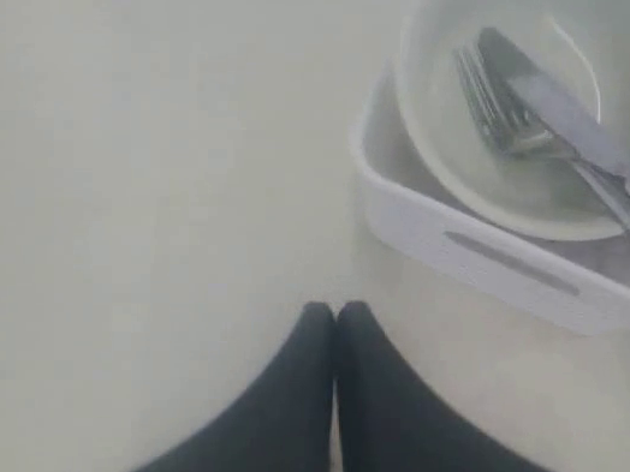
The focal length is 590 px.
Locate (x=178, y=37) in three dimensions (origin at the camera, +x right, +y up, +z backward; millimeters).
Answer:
(-77, 112, -333)

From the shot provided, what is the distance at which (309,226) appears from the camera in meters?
0.297

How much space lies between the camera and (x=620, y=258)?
281mm

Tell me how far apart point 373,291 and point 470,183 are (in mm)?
78

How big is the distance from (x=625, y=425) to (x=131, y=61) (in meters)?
0.306

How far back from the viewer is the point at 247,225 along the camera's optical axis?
298mm

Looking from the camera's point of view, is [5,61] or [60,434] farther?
[5,61]

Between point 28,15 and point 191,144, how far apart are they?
0.127 metres

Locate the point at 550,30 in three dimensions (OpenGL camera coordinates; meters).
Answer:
(0.107, 0.094, -0.263)

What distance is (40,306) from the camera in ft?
0.947

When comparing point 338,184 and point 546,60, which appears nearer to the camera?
point 546,60

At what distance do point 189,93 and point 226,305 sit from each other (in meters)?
0.119

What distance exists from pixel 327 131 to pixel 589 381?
0.573 ft

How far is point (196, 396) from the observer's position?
274mm

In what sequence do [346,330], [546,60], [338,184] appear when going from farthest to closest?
[338,184], [546,60], [346,330]

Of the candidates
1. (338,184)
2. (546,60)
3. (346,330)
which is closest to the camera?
(346,330)

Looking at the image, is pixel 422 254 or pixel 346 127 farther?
pixel 346 127

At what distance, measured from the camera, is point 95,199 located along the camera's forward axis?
11.99 inches

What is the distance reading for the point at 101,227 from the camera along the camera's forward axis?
11.81 inches

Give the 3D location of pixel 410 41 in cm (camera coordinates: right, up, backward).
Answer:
(3.7, 7.6, -22.7)

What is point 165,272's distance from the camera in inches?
11.50

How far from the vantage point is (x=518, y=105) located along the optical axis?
0.254 m

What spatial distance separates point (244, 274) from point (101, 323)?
69 millimetres
